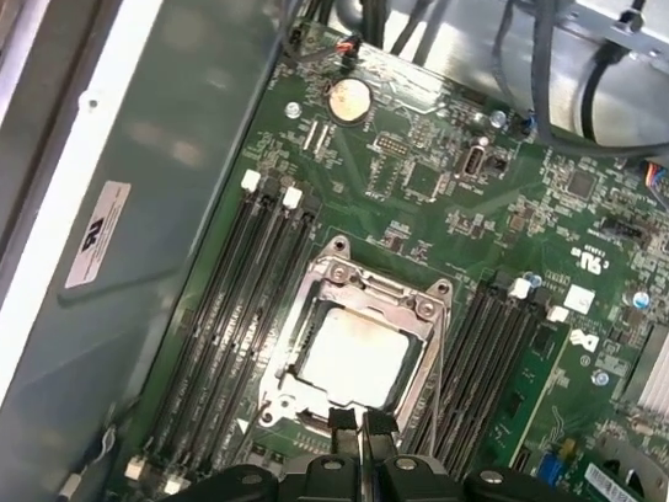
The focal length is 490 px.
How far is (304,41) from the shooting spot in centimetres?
23.7

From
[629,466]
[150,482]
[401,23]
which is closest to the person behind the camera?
[629,466]

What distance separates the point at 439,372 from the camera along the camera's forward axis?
0.246 meters

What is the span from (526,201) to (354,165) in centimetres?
8.9

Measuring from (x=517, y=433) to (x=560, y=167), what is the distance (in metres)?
0.131

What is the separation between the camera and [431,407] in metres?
0.247

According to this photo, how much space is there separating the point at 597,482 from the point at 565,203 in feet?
0.426

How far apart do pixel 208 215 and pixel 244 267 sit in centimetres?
3.1

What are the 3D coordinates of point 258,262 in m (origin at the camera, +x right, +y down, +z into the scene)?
(-0.037, 0.006, 0.241)

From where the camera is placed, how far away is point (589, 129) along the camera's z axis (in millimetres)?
245

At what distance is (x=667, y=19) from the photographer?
15.8 centimetres

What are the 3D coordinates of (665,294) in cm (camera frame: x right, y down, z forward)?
(17.0, 2.2, 24.8)

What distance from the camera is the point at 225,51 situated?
168 mm

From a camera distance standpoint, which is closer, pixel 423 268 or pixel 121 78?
pixel 121 78

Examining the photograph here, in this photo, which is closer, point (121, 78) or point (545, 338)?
point (121, 78)

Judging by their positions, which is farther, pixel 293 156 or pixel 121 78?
pixel 293 156

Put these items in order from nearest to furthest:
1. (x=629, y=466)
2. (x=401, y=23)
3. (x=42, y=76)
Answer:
(x=42, y=76) < (x=629, y=466) < (x=401, y=23)

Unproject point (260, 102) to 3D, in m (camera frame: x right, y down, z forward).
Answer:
(-0.037, -0.074, 0.240)

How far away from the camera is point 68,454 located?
190 millimetres

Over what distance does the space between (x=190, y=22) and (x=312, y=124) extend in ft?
0.374

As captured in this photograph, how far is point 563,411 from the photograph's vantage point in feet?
0.822

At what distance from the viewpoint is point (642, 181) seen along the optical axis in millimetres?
244

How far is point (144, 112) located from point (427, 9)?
7.23 inches
